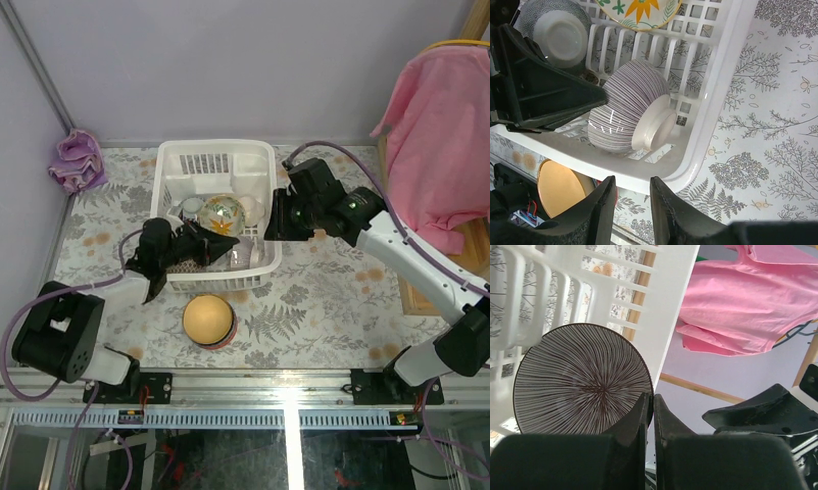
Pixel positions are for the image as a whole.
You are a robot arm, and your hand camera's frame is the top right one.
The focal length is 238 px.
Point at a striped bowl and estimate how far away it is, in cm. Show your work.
Location: (628, 114)
Opposite edges: (615, 154), (657, 71)
Span in the image = √((657 - 615)² + (154 - 71)²) = 93 px
True span ≈ 9.7 cm
Depth = focal length × true span / span in the image = 238 × 9.7 / 93 = 24.8 cm
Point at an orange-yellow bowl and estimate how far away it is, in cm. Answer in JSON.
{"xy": [562, 187], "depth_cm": 34.0}
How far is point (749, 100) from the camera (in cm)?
30.7
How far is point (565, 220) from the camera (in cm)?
8.1
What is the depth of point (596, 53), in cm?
39.1
